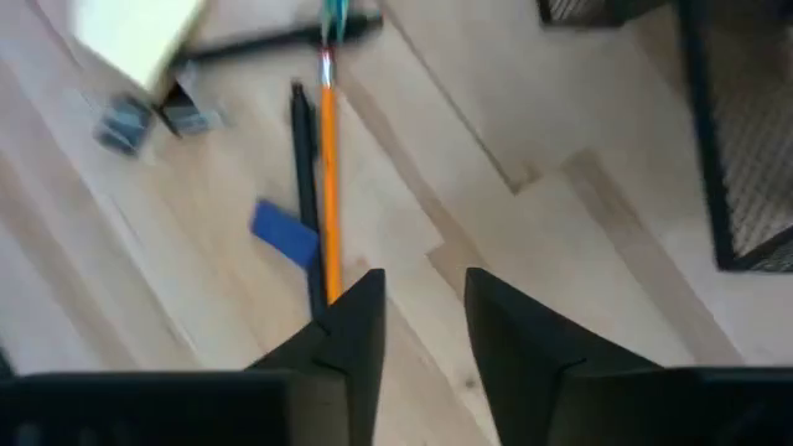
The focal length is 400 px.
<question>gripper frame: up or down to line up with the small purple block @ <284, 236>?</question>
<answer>down</answer>
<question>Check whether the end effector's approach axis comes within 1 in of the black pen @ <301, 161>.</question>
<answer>no</answer>
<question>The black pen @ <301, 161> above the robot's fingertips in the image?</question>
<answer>yes</answer>
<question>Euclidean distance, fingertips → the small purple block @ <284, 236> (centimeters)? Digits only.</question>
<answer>13.7</answer>
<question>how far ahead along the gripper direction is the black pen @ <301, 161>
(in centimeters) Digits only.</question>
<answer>12.7</answer>
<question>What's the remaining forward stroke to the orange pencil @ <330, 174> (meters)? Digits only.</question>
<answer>0.124</answer>
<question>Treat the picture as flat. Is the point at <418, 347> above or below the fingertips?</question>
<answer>below</answer>
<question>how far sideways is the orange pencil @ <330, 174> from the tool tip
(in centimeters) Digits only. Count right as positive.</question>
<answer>-4.7</answer>
